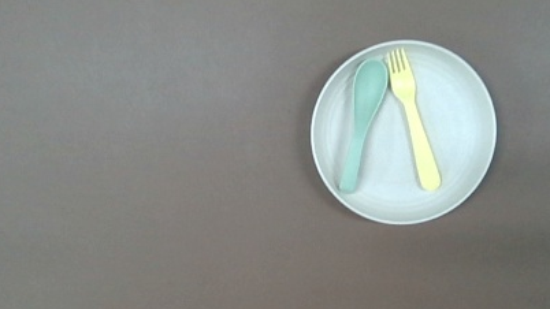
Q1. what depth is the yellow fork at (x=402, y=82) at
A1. Looking through the camera, the yellow fork at (x=402, y=82) is about 0.579 metres away.

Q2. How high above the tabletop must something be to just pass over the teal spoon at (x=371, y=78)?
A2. The top of the teal spoon at (x=371, y=78) is 0.020 metres above the tabletop.

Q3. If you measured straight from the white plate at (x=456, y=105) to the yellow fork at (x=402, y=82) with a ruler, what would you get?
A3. The distance of the white plate at (x=456, y=105) from the yellow fork at (x=402, y=82) is about 0.066 metres.

